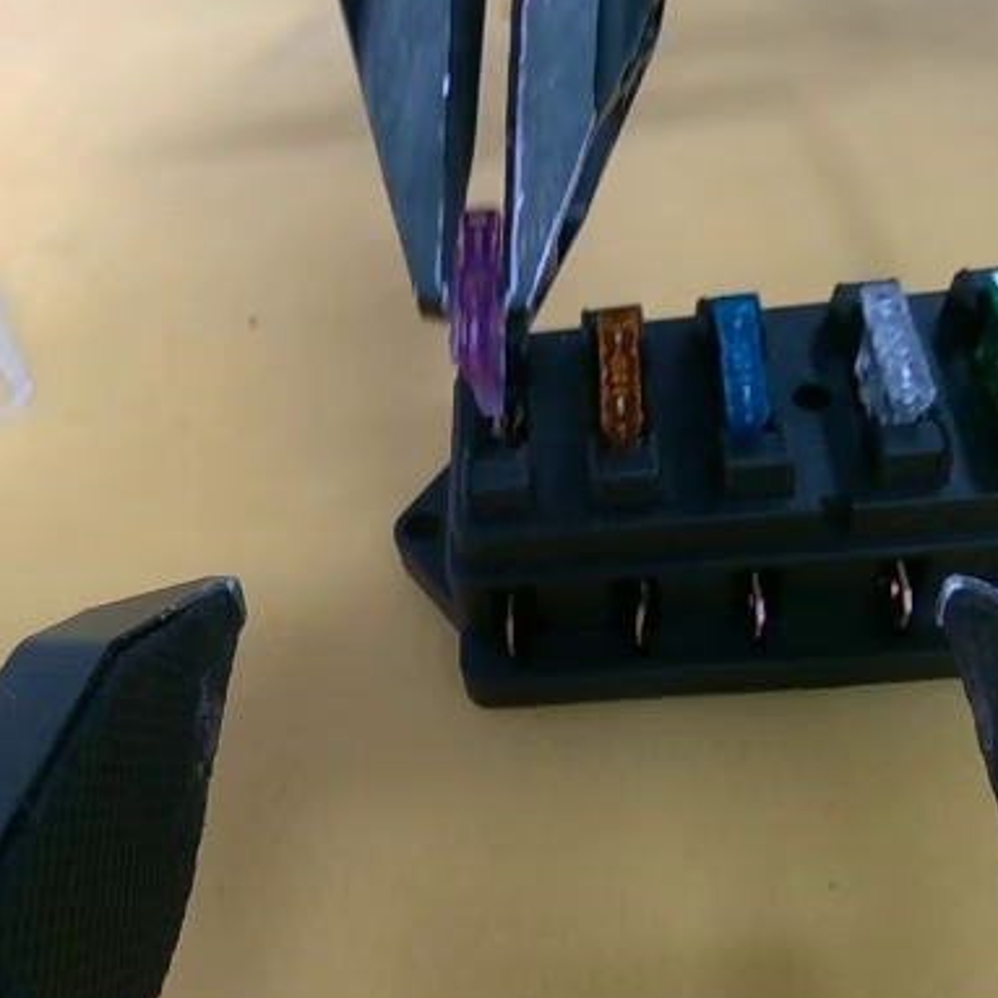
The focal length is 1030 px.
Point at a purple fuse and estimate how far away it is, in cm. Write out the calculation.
Position in the image: (483, 340)
Edges: (478, 209), (478, 407)
Span in the image = 407 - 209 = 198 px
Physical span ≈ 2.1 cm
Depth = focal length · physical span / span in the image = 1030 · 2.1 / 198 = 10.9 cm
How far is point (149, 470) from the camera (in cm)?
17.2
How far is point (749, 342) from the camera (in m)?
0.123
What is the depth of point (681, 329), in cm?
13.5
